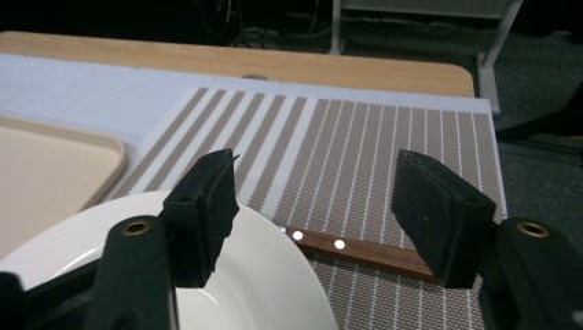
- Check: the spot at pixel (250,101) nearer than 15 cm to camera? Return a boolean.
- False
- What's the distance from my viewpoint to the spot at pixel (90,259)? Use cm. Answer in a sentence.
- In this image, the depth of the spot at pixel (90,259) is roughly 17.6 cm.
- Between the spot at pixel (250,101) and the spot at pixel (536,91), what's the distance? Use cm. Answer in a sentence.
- In the real scene, the spot at pixel (250,101) and the spot at pixel (536,91) are separated by 165.7 cm, point to point.
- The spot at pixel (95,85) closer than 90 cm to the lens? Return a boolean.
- True
